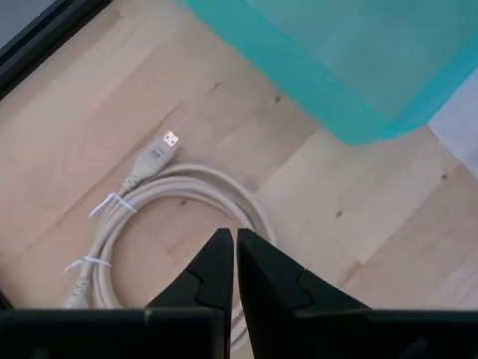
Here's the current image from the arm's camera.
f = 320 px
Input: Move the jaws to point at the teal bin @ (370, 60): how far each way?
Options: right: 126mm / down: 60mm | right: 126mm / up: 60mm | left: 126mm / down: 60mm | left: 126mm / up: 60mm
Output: right: 126mm / up: 60mm
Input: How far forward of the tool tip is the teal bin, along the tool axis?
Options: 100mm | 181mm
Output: 181mm
